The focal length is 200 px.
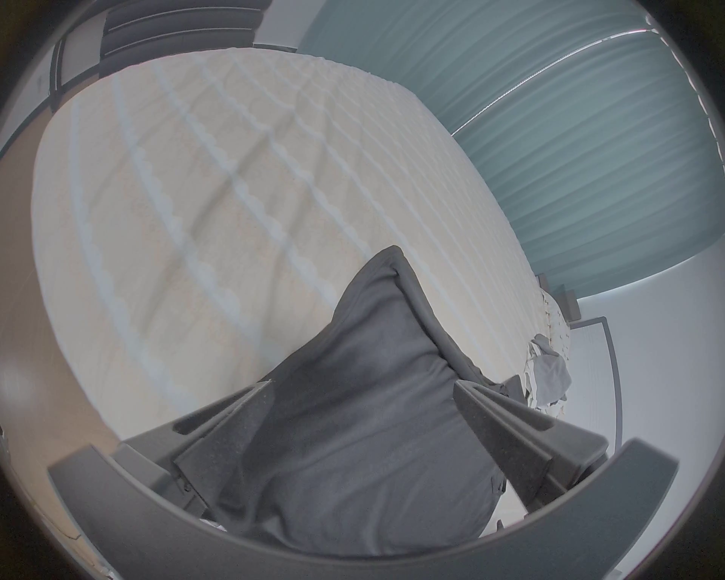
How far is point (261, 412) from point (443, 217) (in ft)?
1.454

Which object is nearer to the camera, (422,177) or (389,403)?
(389,403)

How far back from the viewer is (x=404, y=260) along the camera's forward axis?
0.249 metres

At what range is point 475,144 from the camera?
1050mm

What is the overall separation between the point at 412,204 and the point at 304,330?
289 millimetres

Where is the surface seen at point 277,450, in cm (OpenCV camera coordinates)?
(-6.6, 12.5, 11.9)

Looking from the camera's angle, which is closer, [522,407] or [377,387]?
[522,407]

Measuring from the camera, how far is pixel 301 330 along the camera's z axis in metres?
0.168

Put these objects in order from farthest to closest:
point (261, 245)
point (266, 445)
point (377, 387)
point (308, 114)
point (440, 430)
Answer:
point (308, 114), point (440, 430), point (377, 387), point (261, 245), point (266, 445)

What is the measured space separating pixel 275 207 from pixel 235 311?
0.112m

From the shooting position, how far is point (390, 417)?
7.23 inches

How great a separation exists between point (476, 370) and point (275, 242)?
0.363m

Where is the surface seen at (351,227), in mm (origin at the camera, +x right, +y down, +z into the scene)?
(-12, -77, 234)

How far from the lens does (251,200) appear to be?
0.168 metres

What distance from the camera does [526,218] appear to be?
3.771 ft

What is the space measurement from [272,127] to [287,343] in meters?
0.276

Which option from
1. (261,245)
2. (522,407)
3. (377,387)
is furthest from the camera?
(377,387)

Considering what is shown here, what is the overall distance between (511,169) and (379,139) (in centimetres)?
131.0

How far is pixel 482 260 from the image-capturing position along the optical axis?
0.465 metres

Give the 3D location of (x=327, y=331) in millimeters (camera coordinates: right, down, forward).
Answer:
(-32, 39, 180)

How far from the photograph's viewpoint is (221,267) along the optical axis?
0.140 meters

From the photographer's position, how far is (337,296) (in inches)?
7.81

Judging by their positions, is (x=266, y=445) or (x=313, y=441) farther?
(x=313, y=441)
